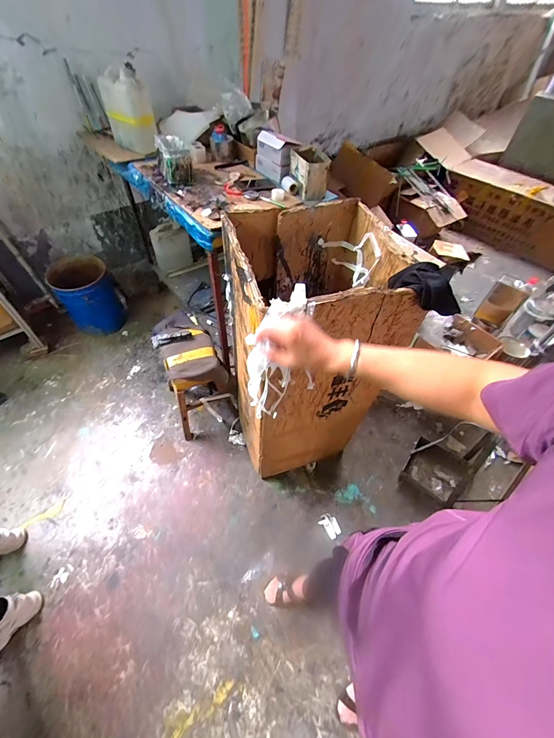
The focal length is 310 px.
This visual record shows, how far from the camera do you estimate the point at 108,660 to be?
0.952 metres

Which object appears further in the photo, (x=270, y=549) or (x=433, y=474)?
(x=433, y=474)

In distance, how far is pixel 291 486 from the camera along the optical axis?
1282 mm

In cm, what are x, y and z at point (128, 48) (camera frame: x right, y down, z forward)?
(-63.1, -136.0, 129.7)

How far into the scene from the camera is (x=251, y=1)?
115.4 cm

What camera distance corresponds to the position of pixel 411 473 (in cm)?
134.9

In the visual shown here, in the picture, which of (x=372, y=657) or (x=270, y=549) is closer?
(x=372, y=657)

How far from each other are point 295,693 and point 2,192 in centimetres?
221.6

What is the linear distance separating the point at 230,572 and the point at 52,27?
2.133m

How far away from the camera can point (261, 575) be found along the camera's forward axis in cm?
110.0

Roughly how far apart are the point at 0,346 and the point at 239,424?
121.4cm

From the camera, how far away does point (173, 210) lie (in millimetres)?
1092

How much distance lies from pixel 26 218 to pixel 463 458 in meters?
2.361

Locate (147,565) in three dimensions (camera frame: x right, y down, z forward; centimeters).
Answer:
(-47.2, 72.1, 111.8)

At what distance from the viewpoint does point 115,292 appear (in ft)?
5.775

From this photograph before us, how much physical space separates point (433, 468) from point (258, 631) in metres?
0.938

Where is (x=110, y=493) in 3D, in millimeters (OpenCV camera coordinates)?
(-690, 515, 1266)

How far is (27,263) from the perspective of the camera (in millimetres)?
1580

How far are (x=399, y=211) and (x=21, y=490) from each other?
3003 millimetres

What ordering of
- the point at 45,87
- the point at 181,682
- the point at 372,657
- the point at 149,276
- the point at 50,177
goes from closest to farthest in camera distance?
1. the point at 372,657
2. the point at 181,682
3. the point at 45,87
4. the point at 50,177
5. the point at 149,276

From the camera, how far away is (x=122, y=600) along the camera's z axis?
1053mm

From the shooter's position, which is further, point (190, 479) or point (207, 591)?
point (190, 479)

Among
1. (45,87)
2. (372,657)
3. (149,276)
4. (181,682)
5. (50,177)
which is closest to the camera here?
(372,657)
